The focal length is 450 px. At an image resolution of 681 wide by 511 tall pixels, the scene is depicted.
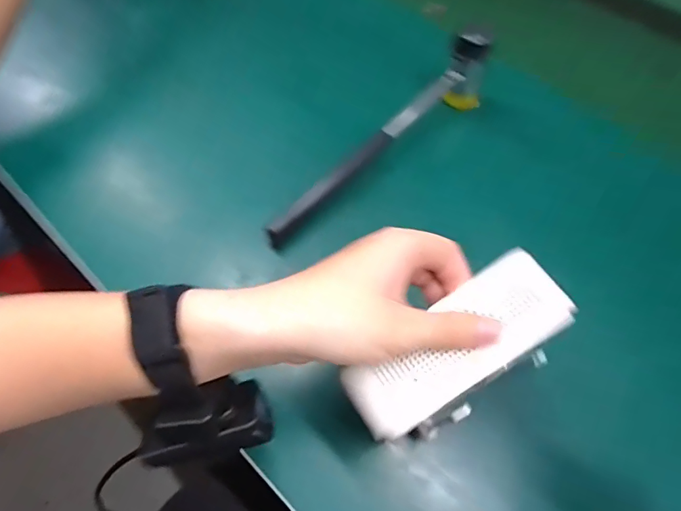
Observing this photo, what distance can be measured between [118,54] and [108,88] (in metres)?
0.042

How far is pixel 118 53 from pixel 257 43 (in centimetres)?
20.3

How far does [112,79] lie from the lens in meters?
0.535

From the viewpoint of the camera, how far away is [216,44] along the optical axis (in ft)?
2.035

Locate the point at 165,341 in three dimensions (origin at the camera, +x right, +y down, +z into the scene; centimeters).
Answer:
(-8.3, 4.1, 20.8)

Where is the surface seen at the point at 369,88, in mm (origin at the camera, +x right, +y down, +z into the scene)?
(45, -265, 727)

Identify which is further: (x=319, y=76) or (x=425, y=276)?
(x=319, y=76)

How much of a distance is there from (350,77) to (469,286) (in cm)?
55.7

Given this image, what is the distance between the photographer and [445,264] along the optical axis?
0.255 meters

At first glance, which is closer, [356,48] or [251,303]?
[251,303]

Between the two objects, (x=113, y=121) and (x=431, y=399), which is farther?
(x=113, y=121)

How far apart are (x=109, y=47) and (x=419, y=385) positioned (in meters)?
0.537

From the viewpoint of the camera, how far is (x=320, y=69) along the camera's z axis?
70.2cm

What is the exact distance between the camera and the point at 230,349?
0.704 feet

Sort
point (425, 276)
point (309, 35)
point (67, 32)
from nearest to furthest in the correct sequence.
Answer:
point (425, 276) → point (67, 32) → point (309, 35)

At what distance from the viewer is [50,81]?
0.491m

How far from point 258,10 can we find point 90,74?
25.9cm

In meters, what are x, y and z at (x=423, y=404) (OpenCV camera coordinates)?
(0.041, 0.074, 0.230)

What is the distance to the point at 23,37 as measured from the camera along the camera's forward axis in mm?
462

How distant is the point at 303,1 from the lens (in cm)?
67.1

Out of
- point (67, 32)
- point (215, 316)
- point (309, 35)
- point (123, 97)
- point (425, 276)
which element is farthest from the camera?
point (309, 35)

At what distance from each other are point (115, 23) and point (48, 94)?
0.395ft

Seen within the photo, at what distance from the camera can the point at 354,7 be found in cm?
69.5
